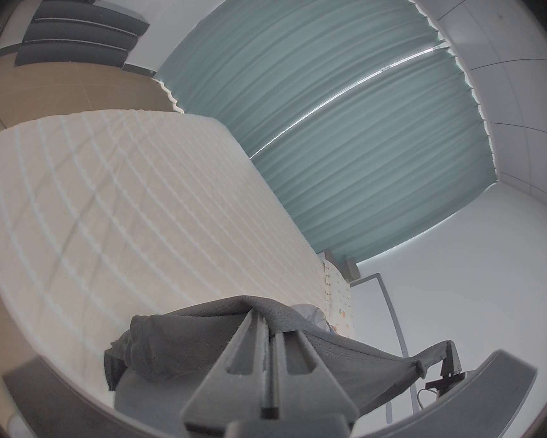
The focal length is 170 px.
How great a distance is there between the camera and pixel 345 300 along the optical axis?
50.63 inches

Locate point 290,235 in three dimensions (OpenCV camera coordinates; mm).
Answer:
(126, 118, 1224)

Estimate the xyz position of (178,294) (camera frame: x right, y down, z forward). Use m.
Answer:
(-0.245, 0.194, 0.366)

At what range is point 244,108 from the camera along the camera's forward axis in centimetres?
141.7

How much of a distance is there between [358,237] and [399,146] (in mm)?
1032

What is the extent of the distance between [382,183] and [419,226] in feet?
2.404

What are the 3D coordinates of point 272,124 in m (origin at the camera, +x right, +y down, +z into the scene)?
(-0.005, -0.888, 1.444)

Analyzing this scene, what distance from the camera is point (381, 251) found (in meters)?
1.733

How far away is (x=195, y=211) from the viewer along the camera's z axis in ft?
1.834

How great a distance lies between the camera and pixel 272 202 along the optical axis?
1261 mm

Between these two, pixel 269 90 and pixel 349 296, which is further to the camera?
pixel 349 296

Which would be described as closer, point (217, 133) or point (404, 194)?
point (217, 133)

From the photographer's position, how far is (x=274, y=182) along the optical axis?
1685 millimetres

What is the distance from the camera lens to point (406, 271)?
1.313m

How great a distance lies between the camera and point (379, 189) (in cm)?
148.6

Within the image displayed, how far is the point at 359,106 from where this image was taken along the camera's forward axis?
122.1 centimetres

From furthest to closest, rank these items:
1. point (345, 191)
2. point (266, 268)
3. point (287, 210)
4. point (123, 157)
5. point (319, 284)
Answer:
point (287, 210) > point (345, 191) > point (319, 284) > point (266, 268) > point (123, 157)

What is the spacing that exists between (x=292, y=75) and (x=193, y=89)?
1.043m

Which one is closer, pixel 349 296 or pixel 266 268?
pixel 266 268

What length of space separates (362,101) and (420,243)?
1.546 m

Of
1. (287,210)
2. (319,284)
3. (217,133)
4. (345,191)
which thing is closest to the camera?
(217,133)

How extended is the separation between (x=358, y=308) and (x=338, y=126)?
167.0 centimetres

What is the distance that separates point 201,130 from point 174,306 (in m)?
0.942
